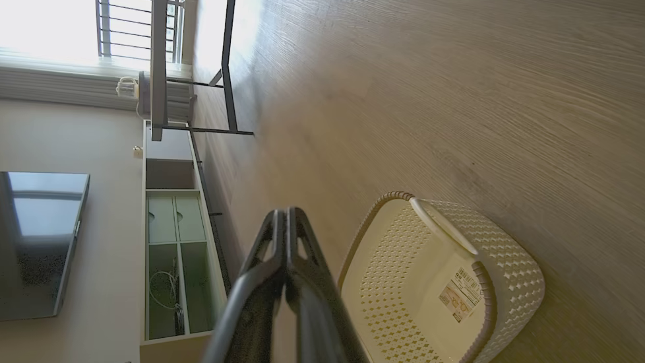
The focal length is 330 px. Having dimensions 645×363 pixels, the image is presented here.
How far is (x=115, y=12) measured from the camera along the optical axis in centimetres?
311.0

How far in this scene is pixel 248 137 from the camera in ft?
5.445

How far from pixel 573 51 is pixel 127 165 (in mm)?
2924

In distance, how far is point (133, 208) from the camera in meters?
2.229

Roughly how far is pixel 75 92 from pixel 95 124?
0.554 m

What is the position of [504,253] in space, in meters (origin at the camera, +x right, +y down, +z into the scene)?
(0.227, 0.090, 0.444)

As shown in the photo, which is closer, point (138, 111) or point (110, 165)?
point (110, 165)

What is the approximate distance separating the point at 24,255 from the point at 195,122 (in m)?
1.995

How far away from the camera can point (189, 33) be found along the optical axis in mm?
3343

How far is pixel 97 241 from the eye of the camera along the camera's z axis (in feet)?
6.318

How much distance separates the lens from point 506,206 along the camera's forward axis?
514 millimetres

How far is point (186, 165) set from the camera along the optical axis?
7.223 feet

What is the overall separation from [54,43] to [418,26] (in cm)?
399.5

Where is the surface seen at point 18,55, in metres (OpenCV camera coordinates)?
(-3.082, -1.283, 2.882)

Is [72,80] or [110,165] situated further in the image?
[72,80]

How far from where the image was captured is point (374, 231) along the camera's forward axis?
1.740 feet

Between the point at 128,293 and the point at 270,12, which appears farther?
the point at 128,293

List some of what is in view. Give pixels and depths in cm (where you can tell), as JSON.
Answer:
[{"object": "dark-legged table", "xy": [159, 48]}, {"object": "low cabinet", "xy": [174, 258], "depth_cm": 162.1}]
